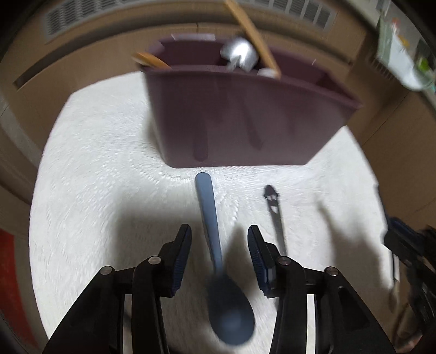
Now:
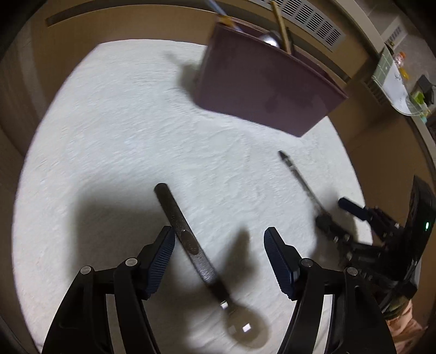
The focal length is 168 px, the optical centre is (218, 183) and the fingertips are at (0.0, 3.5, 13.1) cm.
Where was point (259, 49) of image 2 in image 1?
[213, 82]
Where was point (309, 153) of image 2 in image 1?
[318, 183]
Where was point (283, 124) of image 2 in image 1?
[281, 157]
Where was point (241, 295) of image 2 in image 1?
out of view
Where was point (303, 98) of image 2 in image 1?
[299, 121]
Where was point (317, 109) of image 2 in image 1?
[323, 126]
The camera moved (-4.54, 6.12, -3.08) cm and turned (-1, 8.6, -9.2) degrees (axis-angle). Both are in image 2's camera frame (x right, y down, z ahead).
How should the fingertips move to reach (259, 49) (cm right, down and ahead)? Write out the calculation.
Match in image 1: (213, 82)
Lens distortion: too large to triangulate
Depth by eye ≈ 11.3 cm
Right of the camera ≈ 3.7 cm
Down from the camera ≈ -12.2 cm
From the fingertips = (right, down, depth) − fingertips = (3.7, -12.2, 11.3) − (0.0, 3.5, 13.1) = (3.7, -15.7, -1.8) cm
Would the fingertips close on that exact spot? no
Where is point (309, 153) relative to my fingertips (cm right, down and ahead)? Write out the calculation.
Match in image 1: (318, 183)
Lens distortion: too large to triangulate
Depth by eye ≈ 23.0 cm
Right of the camera ≈ 14.0 cm
Down from the camera ≈ -4.7 cm
From the fingertips = (right, down, depth) − fingertips = (14.0, -4.7, 23.0) − (0.0, 3.5, 13.1) = (14.0, -8.2, 9.9) cm
Would the fingertips close on that exact spot? no
